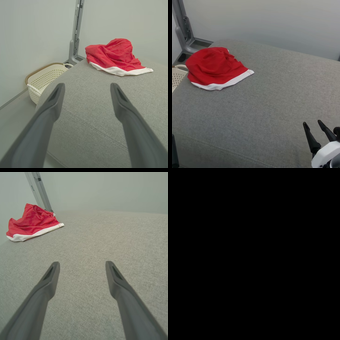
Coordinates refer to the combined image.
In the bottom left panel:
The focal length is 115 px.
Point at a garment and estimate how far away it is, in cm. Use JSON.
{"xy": [32, 222], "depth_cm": 41.8}
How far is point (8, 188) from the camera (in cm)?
71.8
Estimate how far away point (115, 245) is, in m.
0.268
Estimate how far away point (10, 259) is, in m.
0.342
